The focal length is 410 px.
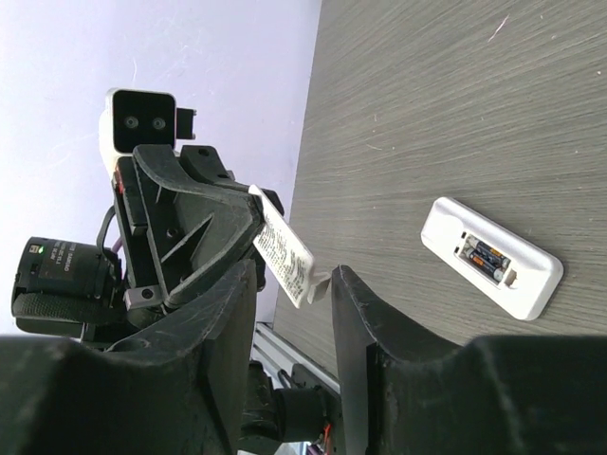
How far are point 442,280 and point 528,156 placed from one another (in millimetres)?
127

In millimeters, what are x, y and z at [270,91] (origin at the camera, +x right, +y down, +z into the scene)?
(-64, -265, 797)

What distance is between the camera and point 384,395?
5.4 cm

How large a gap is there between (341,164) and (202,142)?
29.8cm

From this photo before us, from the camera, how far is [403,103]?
1.543 ft

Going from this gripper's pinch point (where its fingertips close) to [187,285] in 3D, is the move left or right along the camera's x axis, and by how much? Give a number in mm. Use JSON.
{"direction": "left", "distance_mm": 53}

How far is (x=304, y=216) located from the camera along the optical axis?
2.226 feet

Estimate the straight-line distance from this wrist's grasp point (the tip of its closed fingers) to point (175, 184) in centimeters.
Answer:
9.8

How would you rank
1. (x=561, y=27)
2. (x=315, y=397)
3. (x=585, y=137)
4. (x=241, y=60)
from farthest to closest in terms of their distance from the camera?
(x=241, y=60) → (x=315, y=397) → (x=561, y=27) → (x=585, y=137)

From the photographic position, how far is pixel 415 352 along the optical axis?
73mm

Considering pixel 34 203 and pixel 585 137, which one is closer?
pixel 585 137

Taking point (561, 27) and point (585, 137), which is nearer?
point (585, 137)

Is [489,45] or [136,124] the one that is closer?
[136,124]

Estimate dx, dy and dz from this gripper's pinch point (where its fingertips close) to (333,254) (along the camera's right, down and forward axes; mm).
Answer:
(45, 20, 419)

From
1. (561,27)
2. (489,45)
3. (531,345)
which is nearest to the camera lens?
(531,345)

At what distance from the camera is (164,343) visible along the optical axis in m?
0.08

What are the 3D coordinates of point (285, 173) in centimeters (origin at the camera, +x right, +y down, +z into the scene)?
(-3.7, -10.6, 81.1)

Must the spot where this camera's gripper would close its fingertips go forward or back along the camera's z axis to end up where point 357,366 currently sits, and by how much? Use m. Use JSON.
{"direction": "back", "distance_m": 0.070}

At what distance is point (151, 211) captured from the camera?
23.0cm

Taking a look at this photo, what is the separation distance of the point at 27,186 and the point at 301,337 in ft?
1.62

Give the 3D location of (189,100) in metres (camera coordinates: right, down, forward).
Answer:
(-0.206, -0.228, 0.737)

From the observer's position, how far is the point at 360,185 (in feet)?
1.74

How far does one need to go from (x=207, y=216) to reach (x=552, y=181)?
0.24m

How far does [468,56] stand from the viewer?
0.39 m

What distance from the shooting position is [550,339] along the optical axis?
35mm

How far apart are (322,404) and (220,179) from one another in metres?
0.37

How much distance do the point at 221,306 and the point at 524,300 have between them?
0.25m
